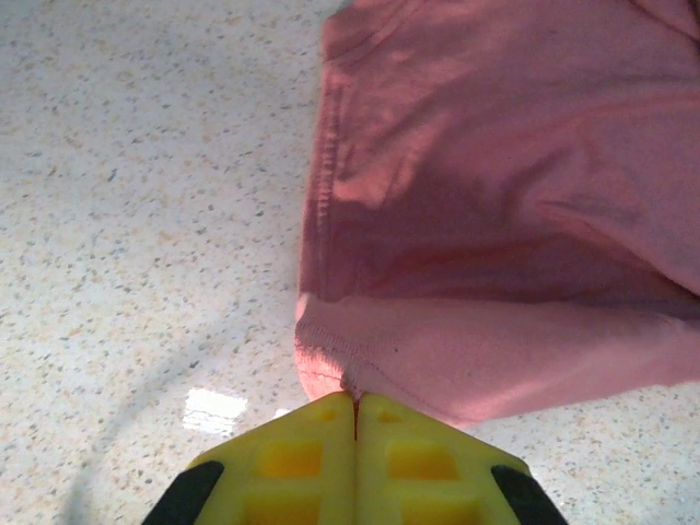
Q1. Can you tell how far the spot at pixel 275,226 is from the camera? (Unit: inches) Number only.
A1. 9.9

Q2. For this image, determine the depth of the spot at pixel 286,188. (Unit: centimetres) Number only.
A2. 25.0

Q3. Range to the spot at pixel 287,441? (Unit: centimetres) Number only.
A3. 7.0

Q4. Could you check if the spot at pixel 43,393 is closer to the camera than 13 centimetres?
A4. no

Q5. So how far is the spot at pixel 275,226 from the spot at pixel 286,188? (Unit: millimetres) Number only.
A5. 23

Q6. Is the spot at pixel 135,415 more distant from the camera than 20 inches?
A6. no

